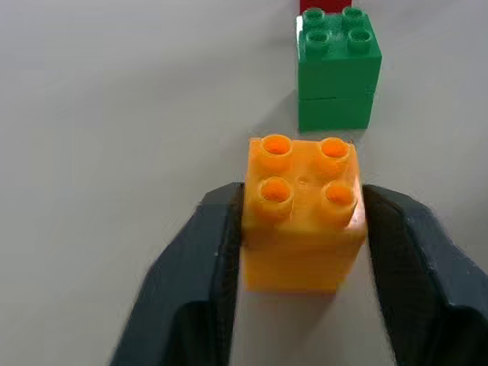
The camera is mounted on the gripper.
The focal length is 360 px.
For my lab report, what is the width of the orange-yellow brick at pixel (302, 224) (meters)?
roughly 0.031 m

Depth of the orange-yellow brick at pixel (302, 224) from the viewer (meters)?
Looks like 0.090 m.

